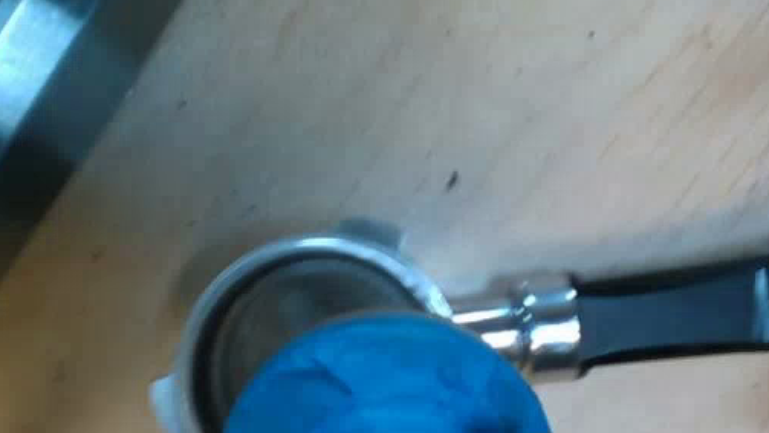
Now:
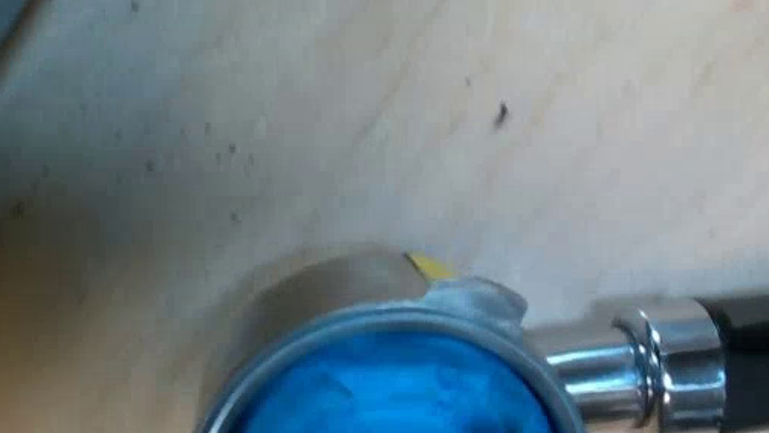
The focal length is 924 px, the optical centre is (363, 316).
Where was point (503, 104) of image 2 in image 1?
[455, 171]
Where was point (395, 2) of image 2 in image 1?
[371, 101]
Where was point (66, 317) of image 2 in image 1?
[130, 336]
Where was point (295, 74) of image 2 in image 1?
[297, 155]
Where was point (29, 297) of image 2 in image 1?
[103, 322]
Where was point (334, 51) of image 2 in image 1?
[325, 138]
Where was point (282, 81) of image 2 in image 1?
[287, 161]
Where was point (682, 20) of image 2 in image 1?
[588, 110]
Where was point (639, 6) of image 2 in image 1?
[555, 101]
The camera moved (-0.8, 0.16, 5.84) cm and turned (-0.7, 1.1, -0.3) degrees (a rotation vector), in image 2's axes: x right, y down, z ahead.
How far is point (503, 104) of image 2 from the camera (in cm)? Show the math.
Match in image 1: (455, 171)
Lens distortion: small
Corrected for the turn = (455, 171) rotated by (0.7, -1.1, 0.3) degrees = (438, 160)
Disparity in x = 438 - 503 = -65 px
Pixels from centre = 438 - 363 = 75 px
Depth = (focal length * move right - pixels from centre * move ahead) / disparity = (924 * (-0.8) - 75 * 5.84) / (-65) = (-739.2 - 438) / (-65) = -1177.2 / (-65) = 18.1 cm
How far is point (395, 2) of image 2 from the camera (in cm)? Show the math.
Match in image 1: (371, 101)
Lens distortion: small
Corrected for the turn = (371, 101) rotated by (0.7, -1.1, 0.3) degrees = (354, 89)
Disparity in y = 89 - 2 = 87 px
Pixels from centre = 89 - 316 = -227 px
Depth = (focal length * move down - pixels from centre * move ahead) / disparity = (924 * 0.16 - (-227) * 5.84) / 87 = (147.84 - (-1325.68)) / 87 = 1473.52 / 87 = 16.9 cm
